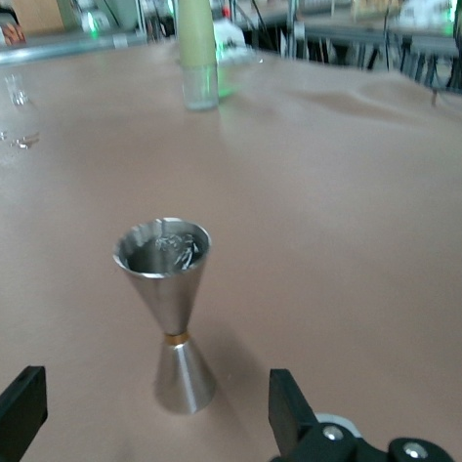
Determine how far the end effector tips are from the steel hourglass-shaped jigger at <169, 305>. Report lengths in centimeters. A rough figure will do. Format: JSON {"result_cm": 4}
